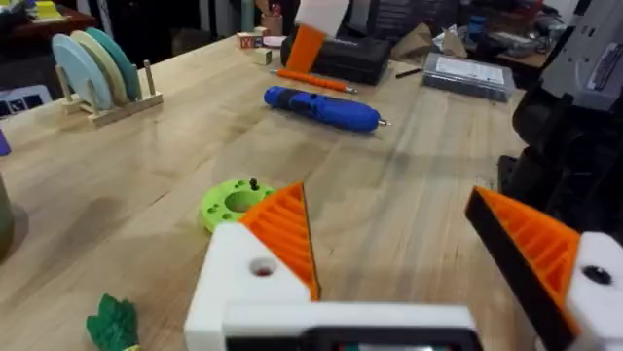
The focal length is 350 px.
The blue screwdriver located at (321, 109) — real length? Measure in centimetres. Round it. Digits only.

21

What's the depth of the small dark screw located at (254, 183) in this frame? Measure in centimetres. Round it. Digits only.

42

The blue screwdriver located at (321, 109) width? Measure in centimetres. Round it. Digits only.

5

How far does the dark-green vegetable located at (113, 322) sit from the plate rack located at (128, 110)? Measure in centimetres. Round it. Digits only.

40

